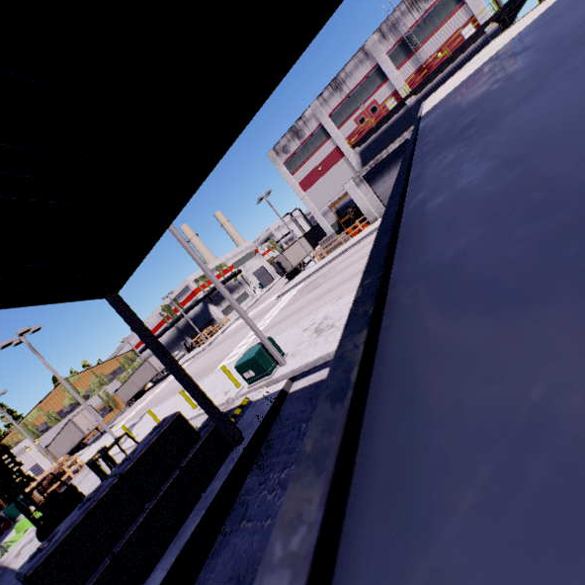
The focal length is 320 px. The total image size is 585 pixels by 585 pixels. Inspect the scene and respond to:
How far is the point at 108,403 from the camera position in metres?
53.9

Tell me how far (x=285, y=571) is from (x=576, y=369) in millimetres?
262

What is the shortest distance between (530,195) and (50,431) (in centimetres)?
6309

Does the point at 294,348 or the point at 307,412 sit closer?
the point at 307,412

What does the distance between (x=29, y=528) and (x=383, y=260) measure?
28876 mm

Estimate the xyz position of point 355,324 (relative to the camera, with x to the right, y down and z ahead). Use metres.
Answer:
(0.10, 0.05, 0.50)

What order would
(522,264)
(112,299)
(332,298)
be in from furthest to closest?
(332,298)
(112,299)
(522,264)

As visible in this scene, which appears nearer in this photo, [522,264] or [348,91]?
[522,264]

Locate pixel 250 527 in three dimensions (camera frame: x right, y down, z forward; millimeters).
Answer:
(-899, 4982, 6640)

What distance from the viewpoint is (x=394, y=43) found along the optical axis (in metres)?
32.2

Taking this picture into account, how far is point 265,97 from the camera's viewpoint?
192 inches

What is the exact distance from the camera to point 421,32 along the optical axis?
102 feet

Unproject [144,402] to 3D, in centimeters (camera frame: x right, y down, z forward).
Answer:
(-1855, 1382, 3909)

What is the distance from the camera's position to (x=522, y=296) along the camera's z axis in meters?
0.33

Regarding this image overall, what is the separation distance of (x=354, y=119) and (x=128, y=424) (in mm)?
39632

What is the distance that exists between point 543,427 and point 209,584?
8351mm

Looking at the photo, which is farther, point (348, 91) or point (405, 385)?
point (348, 91)

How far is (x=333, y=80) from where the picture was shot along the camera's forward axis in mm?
35620

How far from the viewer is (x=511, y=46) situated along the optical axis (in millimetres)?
3098

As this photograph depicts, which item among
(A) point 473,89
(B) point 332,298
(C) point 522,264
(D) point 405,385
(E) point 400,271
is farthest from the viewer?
(B) point 332,298

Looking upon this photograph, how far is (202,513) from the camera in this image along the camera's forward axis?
721cm

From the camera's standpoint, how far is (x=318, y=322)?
45.0 feet

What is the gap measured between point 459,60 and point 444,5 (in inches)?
191
